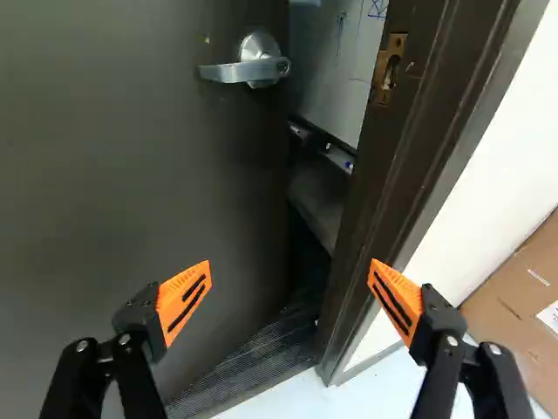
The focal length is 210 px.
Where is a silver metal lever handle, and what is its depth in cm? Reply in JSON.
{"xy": [270, 69], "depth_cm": 32.8}
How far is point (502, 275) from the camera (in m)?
0.788
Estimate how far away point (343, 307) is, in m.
0.488
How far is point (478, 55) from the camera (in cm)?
16.4
